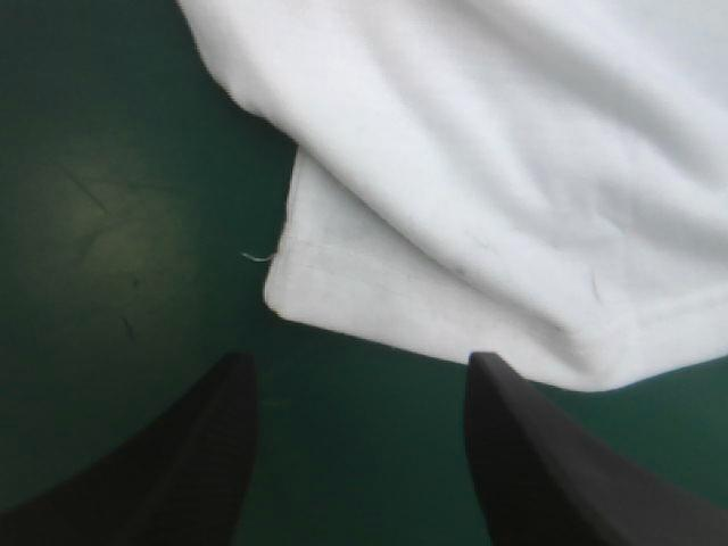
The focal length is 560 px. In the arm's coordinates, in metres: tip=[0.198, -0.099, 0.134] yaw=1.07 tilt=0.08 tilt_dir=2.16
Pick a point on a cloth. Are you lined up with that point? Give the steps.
Cloth: pixel (509, 190)
Going straight down, the gripper lands at: (356, 297)
Offset right in the picture ≈ 0.045 m
Offset up in the picture ≈ 0.032 m
Picture right, in the arm's axes = (cos(yaw), sin(yaw)) = (cos(1.07), sin(1.07)) = (0.480, 0.877)
Picture up, in the arm's axes = (-sin(yaw), cos(yaw)) = (-0.877, 0.480)
Move = offset right * picture right + offset up * picture up = 0.045 * (0.480, 0.877) + 0.032 * (-0.877, 0.480) = (-0.006, 0.055) m
Target = tip + move = (0.198, -0.099) + (-0.006, 0.055) = (0.192, -0.044) m
Length of the move = sqrt((-0.006)^2 + 0.055^2) = 0.055 m
Lined up (within 0.02 m)? 0.055 >= 0.02, so no
